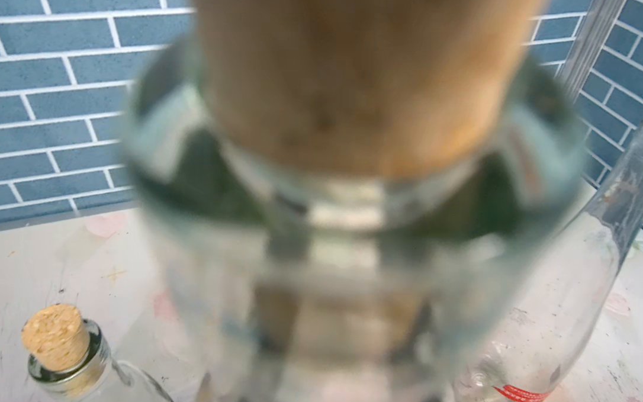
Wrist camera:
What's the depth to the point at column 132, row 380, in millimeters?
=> 219 mm
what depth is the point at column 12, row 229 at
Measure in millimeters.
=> 557 mm
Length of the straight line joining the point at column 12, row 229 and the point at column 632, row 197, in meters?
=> 0.695 m
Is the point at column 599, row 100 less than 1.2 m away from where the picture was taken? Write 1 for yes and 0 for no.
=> 1
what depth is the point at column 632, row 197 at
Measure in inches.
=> 9.2 in
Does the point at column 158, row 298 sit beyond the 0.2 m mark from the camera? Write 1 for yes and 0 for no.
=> 1
